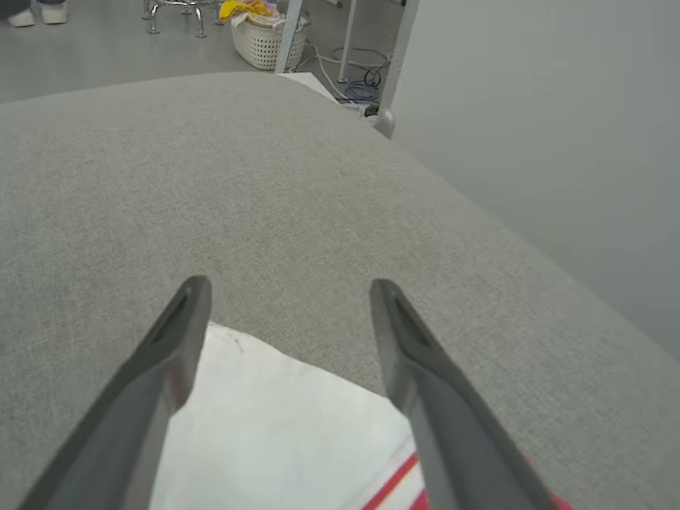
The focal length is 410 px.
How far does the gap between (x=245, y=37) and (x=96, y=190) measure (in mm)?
1230

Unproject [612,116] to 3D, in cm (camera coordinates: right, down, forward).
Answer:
(28.3, -14.5, 46.5)

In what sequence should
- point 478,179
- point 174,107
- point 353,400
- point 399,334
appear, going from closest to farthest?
point 399,334, point 353,400, point 174,107, point 478,179

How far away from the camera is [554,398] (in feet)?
0.74

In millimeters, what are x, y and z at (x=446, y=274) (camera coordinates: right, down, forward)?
(68, 13, 278)

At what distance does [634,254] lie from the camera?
49.1cm

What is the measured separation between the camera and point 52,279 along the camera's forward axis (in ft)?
0.73

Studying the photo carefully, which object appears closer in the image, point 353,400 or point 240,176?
point 353,400

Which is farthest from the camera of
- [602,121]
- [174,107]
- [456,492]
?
[602,121]

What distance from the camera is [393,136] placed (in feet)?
2.43

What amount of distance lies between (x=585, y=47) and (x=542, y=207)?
0.611 feet

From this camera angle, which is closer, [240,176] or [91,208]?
[91,208]

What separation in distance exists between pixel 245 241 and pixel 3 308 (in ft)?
0.48

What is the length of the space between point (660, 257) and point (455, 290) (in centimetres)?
33.2

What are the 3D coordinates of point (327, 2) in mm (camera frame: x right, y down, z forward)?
(-70, -1425, 2281)

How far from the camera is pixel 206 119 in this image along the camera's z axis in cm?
38.8

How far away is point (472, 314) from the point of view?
10.08 inches

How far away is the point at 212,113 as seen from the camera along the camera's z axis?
399mm

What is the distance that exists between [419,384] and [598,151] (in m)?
0.50

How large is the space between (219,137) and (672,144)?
1.421 feet

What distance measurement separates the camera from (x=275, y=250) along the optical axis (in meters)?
0.27

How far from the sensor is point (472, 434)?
71 mm
